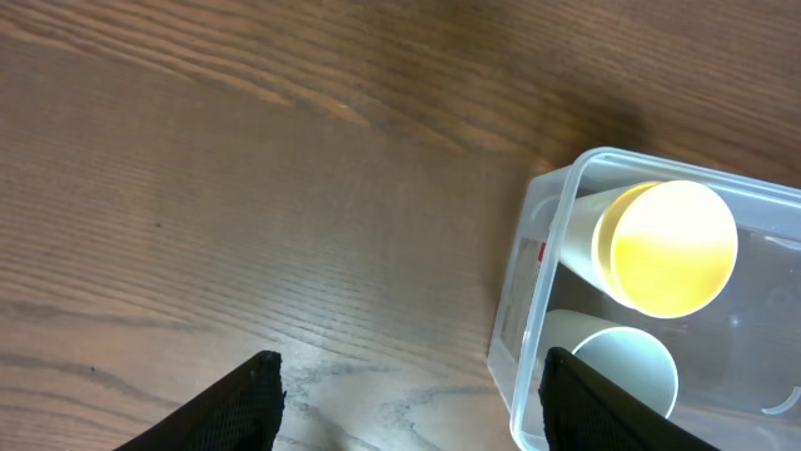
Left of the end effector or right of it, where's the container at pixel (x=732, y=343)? right
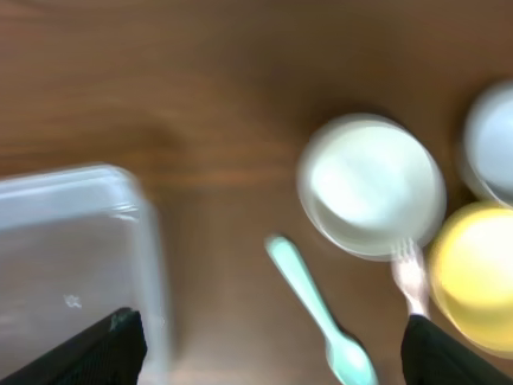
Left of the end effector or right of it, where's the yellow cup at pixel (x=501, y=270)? right
